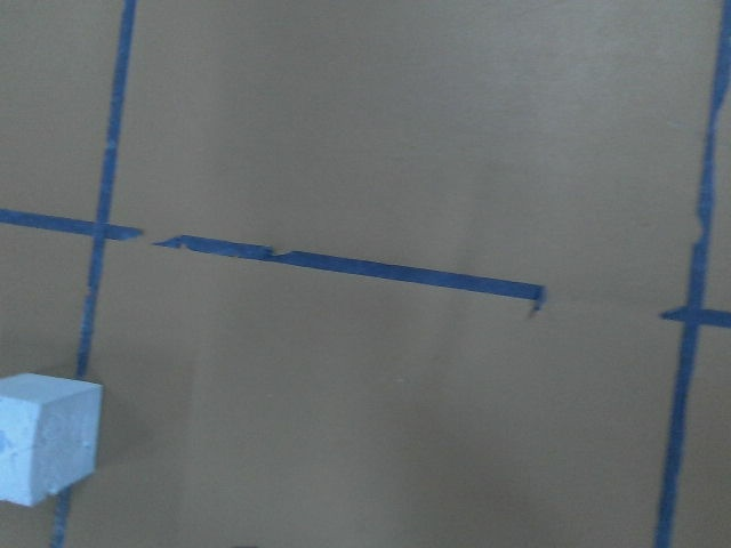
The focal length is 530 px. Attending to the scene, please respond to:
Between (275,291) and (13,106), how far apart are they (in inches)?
9.30

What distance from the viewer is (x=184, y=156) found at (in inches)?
14.35

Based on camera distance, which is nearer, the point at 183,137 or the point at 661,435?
the point at 661,435

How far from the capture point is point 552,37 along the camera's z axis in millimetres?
341

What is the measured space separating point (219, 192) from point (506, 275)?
200 millimetres

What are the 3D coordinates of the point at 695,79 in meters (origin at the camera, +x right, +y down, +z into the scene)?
(0.206, -0.122, 0.331)

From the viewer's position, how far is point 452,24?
13.70 inches

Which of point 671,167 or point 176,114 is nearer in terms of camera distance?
point 671,167

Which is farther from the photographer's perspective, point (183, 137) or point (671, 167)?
point (183, 137)

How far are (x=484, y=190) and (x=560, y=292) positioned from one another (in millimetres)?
81

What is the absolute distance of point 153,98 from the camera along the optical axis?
1.208 feet

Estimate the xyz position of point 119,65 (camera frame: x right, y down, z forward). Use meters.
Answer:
(-0.175, -0.146, 0.372)

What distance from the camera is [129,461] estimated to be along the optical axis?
363 millimetres

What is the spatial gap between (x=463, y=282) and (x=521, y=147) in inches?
3.73

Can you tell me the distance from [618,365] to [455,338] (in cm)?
10.2

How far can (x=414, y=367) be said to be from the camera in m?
0.34

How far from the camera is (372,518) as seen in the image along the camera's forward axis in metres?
0.34

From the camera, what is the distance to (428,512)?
0.34 meters

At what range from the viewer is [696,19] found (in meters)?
0.33

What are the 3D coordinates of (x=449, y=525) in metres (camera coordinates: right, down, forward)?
(0.053, 0.163, 0.339)

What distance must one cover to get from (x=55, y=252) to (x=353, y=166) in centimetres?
22.0
